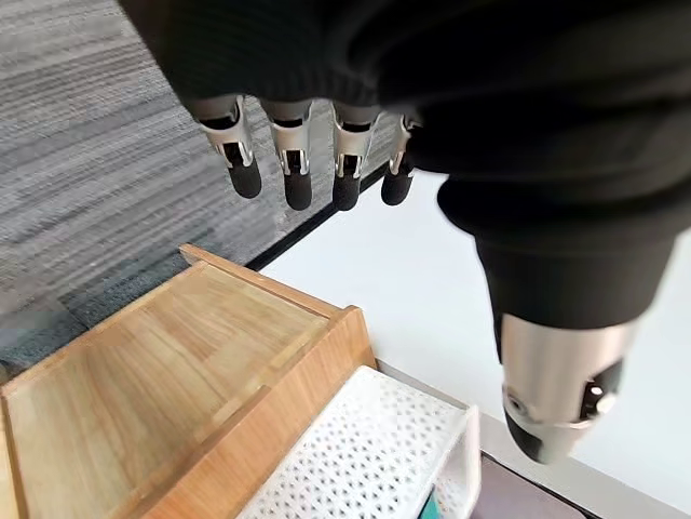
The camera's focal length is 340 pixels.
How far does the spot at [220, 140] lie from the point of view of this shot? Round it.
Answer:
13 cm.
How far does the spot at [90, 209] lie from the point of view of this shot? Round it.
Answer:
56 cm.
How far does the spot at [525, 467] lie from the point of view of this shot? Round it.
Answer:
40 cm.
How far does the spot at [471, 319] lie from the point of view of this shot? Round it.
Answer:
51 cm.
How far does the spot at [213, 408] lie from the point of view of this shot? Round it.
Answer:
34 cm.
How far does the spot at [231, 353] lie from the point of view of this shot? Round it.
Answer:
40 cm.
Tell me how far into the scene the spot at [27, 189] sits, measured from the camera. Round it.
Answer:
49 cm.
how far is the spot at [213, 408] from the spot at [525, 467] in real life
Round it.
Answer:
36 cm.
